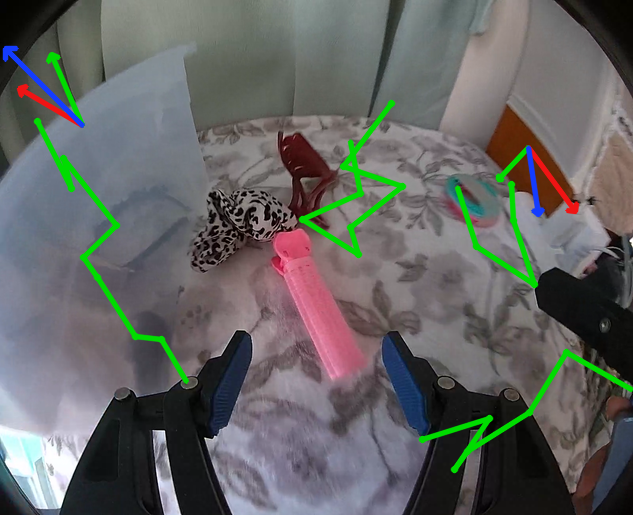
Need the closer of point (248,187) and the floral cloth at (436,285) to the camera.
Going with the floral cloth at (436,285).
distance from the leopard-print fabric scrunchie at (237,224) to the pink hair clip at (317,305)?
It's about 76 mm.
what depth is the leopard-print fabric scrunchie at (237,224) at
156 mm from the camera.
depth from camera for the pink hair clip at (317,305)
Roughly 149 mm from the viewpoint.
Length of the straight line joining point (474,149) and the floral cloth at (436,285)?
That's roughly 281 mm.
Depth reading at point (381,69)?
It's 243 mm away.
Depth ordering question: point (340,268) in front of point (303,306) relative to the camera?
no
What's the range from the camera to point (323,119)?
It's roughly 309 mm from the lens.
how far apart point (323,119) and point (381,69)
About 122 mm, straight-line.
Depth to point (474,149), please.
The camera is 288 mm from point (474,149).
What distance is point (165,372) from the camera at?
Estimated at 143 mm.
